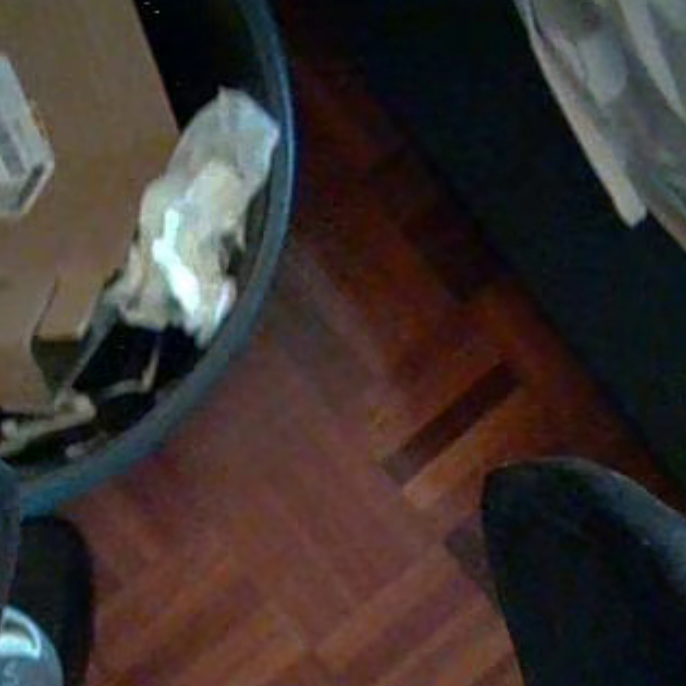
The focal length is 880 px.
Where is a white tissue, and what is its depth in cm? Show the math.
Location: (173, 286)
Endpoints: (160, 328), (246, 97)
Size in the image = sqrt((246 - 160)^2 + (328 - 97)^2) = 246 px
Physical size: about 10.5 cm
Distance from the camera = focal length * physical size / size in the image = 880 * 10.5 / 246 = 37.6 cm
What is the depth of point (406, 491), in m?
0.656
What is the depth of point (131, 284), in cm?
38.8
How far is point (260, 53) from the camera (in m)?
0.352
